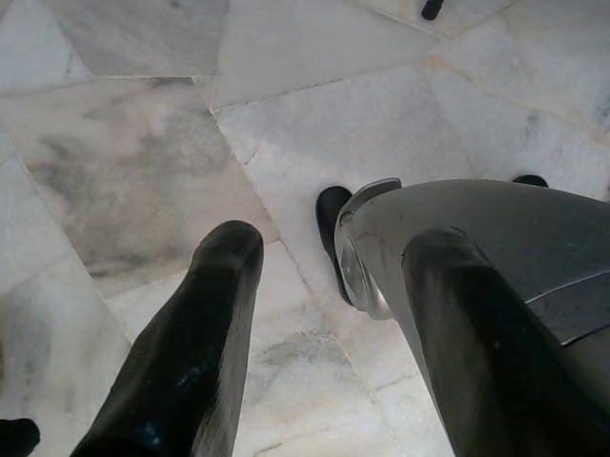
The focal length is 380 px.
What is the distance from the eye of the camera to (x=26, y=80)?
57.1cm

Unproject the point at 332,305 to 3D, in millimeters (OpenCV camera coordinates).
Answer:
(50, 116, 600)

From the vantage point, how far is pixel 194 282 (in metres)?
0.071

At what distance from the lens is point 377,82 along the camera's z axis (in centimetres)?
56.6

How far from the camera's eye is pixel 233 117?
1.879 ft

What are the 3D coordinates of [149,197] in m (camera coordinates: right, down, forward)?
(-0.232, -0.052, 0.588)

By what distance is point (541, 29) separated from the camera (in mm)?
556

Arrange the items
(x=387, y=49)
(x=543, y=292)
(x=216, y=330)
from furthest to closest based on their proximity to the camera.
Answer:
1. (x=387, y=49)
2. (x=543, y=292)
3. (x=216, y=330)

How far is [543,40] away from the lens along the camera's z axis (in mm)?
557

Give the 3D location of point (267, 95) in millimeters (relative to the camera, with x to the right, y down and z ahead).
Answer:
(-49, -203, 569)

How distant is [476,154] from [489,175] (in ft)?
0.125

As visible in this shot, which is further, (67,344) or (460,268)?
(67,344)

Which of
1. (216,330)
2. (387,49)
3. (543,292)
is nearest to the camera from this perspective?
(216,330)

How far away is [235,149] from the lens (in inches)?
22.76

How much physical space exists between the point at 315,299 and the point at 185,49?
42.4 centimetres

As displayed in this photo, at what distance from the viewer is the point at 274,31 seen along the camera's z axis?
0.558 meters

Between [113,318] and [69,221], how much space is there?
167mm

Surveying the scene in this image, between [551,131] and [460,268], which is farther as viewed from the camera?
[551,131]

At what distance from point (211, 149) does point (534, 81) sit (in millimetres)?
497

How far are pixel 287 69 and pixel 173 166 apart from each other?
225 mm

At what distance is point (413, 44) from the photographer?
56.0 centimetres

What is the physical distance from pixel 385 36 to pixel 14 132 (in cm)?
57.7

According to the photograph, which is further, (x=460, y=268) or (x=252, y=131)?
(x=252, y=131)
